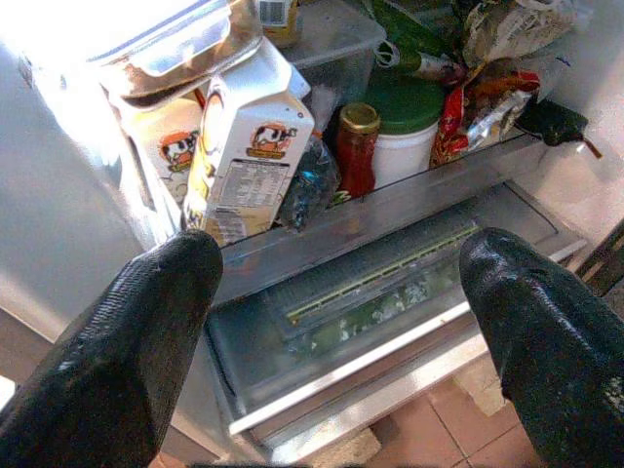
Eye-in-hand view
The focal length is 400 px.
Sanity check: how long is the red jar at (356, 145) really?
97 mm.

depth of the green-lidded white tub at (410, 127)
398 mm.

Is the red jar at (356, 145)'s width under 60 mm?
Yes.

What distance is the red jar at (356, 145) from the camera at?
377 mm.

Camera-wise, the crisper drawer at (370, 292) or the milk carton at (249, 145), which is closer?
The milk carton.

